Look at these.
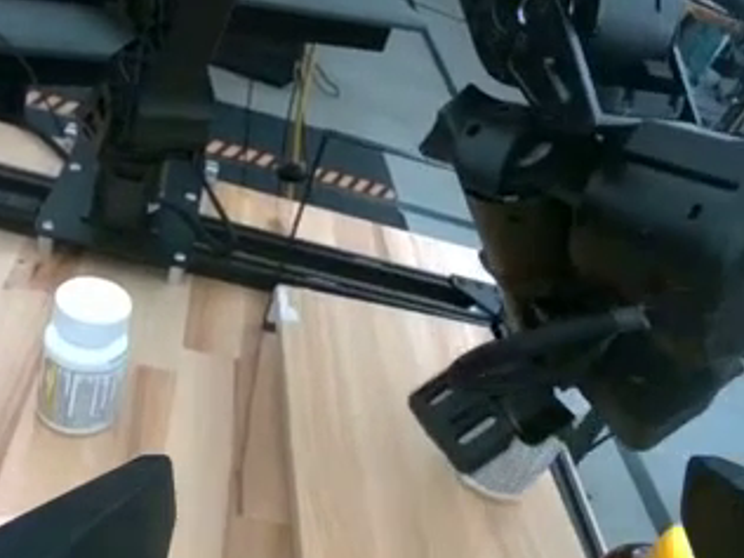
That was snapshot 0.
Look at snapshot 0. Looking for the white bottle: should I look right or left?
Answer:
Left
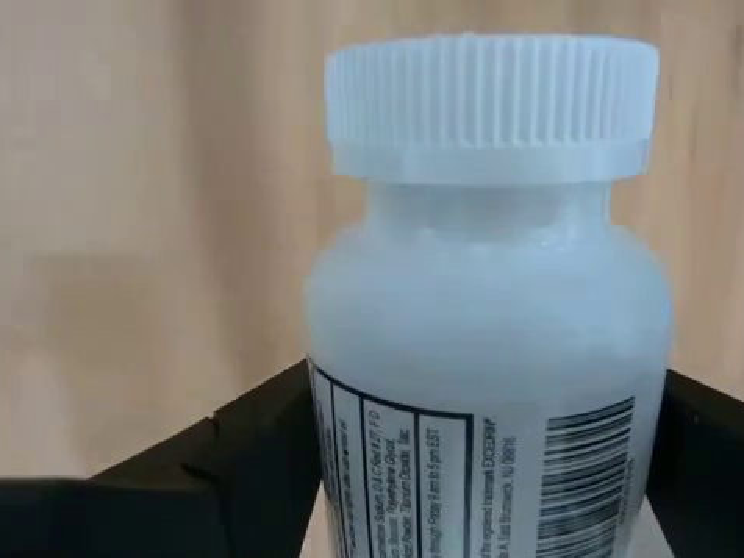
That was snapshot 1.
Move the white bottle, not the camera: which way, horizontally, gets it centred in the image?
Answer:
Left
